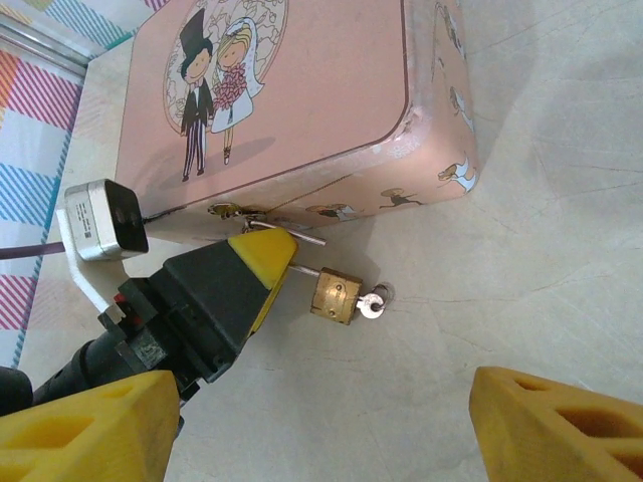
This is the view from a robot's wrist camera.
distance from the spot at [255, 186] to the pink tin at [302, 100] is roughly 1.9 inches
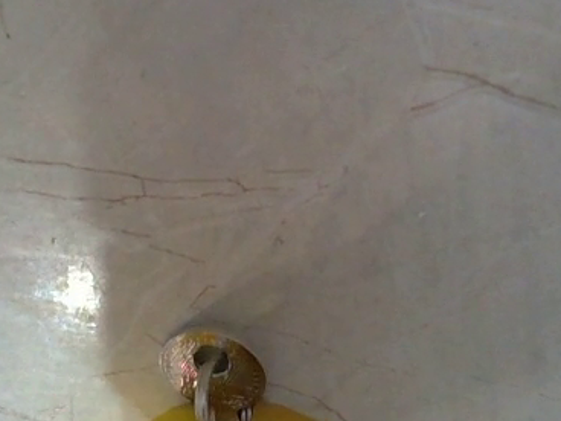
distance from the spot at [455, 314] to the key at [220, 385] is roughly 1.4 inches
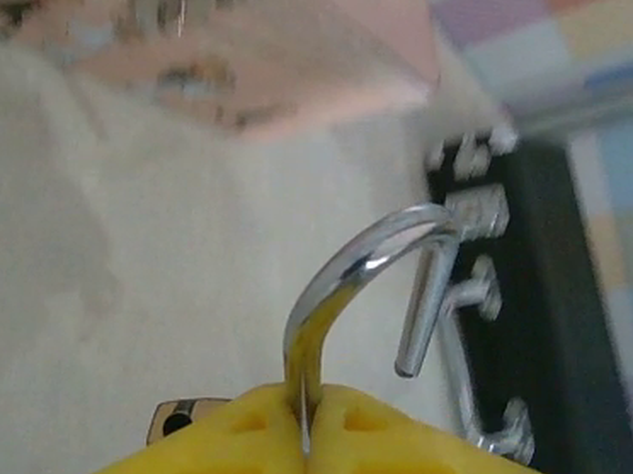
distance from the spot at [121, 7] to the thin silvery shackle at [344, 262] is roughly 5.2 inches
